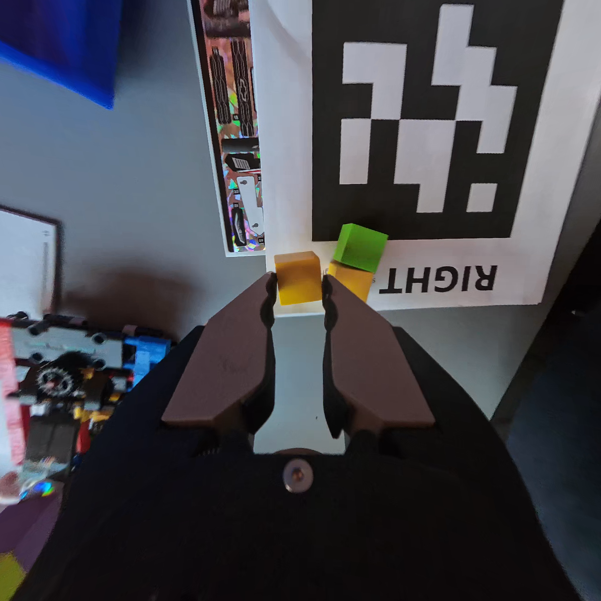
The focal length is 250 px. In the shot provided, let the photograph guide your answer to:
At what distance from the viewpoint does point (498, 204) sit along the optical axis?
183 millimetres

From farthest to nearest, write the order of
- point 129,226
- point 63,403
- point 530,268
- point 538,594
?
point 530,268 → point 129,226 → point 63,403 → point 538,594

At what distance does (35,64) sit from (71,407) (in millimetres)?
161

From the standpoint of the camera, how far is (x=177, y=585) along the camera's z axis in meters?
0.038

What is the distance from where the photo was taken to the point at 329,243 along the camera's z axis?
0.182 m

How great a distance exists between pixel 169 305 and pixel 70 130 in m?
0.119

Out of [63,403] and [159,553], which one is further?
[63,403]

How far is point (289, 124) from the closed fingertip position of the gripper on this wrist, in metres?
0.096

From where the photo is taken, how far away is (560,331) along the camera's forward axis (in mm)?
203

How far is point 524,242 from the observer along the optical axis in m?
0.191

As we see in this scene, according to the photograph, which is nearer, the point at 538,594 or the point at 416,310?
the point at 538,594

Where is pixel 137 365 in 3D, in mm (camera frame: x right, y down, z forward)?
(-96, 38, 149)

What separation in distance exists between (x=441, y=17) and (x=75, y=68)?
0.194 metres

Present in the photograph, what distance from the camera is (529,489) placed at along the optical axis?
0.667 ft

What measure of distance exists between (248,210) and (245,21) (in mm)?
101

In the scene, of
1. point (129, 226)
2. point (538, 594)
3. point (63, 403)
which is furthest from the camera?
point (129, 226)

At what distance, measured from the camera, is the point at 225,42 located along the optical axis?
0.144 m

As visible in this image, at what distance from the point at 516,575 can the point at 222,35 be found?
0.233m

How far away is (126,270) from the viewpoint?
178 millimetres

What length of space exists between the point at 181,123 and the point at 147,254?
0.284ft

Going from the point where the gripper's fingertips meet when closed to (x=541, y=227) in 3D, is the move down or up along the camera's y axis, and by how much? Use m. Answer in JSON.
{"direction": "up", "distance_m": 0.039}

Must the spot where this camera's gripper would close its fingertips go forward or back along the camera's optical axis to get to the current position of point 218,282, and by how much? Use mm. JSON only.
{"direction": "forward", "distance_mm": 33}

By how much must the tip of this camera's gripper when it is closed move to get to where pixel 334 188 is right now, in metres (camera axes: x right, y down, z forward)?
(0.024, -0.061, 0.019)

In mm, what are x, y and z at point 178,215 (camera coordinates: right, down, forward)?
(-82, -57, 170)

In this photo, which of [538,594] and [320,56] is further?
[320,56]

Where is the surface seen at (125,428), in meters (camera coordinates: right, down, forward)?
(-0.043, 0.031, 0.062)

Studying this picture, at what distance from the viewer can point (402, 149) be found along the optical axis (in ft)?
0.550
